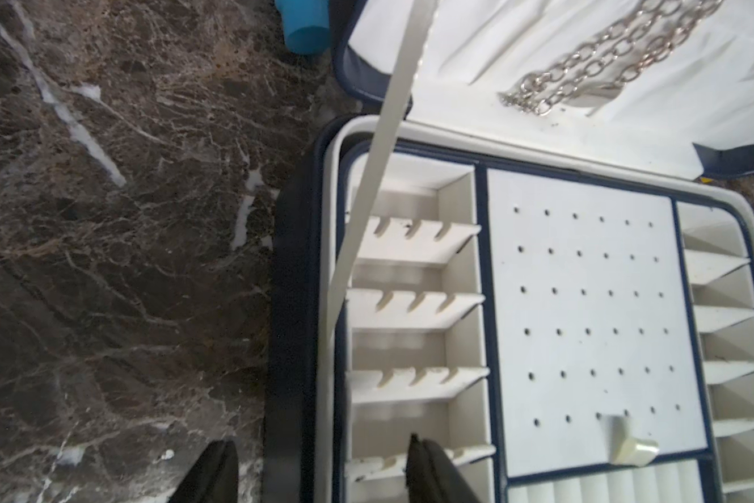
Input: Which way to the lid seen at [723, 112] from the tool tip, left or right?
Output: right
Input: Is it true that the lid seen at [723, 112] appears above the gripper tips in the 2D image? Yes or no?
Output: yes
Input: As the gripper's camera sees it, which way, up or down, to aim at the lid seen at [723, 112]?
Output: up
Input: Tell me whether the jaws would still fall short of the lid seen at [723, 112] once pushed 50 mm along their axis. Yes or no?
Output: yes
